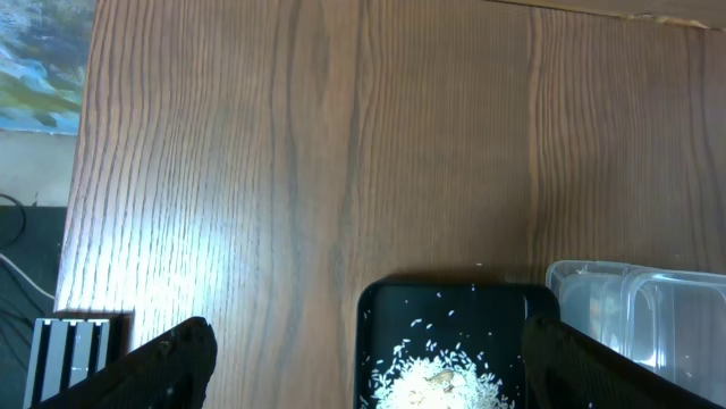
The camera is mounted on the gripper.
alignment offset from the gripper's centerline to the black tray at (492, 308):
Right by 0.129 m, down by 0.184 m
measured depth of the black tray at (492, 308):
0.371 m
